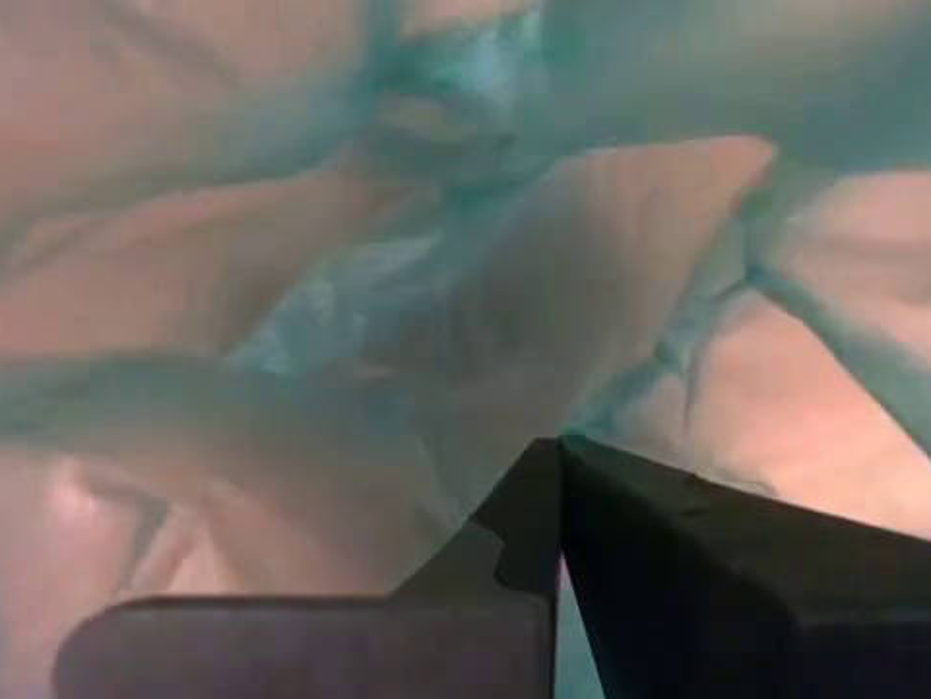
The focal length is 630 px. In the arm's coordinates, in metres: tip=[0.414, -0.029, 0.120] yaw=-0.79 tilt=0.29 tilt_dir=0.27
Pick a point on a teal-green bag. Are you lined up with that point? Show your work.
Teal-green bag: pixel (456, 292)
Spot straight below the gripper: (482, 375)
Gap right in the picture ≈ -0.009 m
Gap up in the picture ≈ 0.028 m
Picture right, in the arm's axes = (cos(yaw), sin(yaw)) = (cos(-0.79), sin(-0.79)) = (0.704, -0.710)
Picture up, in the arm's axes = (-sin(yaw), cos(yaw)) = (0.710, 0.704)
Move = gap right × picture right + gap up × picture up = -0.009 × (0.704, -0.710) + 0.028 × (0.710, 0.704) = (0.014, 0.026) m
Goal = tip + move = (0.414, -0.029) + (0.014, 0.026) = (0.428, -0.003) m
Distance to move = √(0.014² + 0.026²) = 0.030 m
Lined up (within 0.02 m)? 0.030 ≥ 0.02, so no
